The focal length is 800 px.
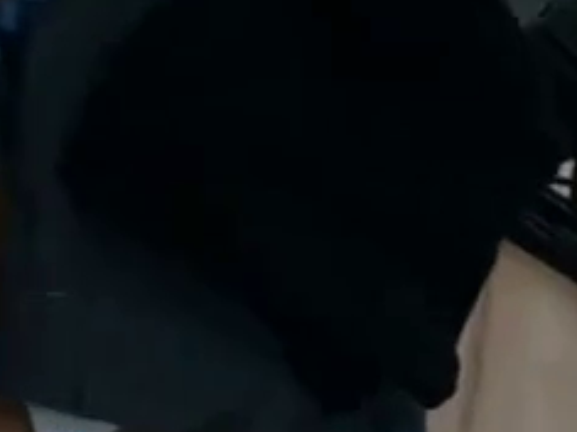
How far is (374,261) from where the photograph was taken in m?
0.370

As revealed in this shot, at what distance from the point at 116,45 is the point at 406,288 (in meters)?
0.165

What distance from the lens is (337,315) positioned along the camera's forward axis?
369 mm

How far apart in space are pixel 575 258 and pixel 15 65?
0.426m

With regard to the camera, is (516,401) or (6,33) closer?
(6,33)

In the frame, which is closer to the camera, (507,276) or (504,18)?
(504,18)

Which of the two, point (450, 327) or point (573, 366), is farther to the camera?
point (573, 366)

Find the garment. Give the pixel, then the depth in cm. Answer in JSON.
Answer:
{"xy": [278, 153], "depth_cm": 34.7}

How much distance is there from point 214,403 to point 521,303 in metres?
0.287

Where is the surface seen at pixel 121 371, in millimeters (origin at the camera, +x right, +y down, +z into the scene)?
(-70, 67, 349)

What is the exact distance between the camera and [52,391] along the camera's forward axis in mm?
338

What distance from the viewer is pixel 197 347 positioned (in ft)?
1.196

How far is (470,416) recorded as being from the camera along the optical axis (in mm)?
467

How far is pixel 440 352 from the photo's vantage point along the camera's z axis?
0.382 metres

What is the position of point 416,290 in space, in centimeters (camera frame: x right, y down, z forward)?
(6.2, 3.6, 37.9)

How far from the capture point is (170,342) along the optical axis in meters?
0.359

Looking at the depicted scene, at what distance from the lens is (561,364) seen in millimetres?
538

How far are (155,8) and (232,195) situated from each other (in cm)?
8.3
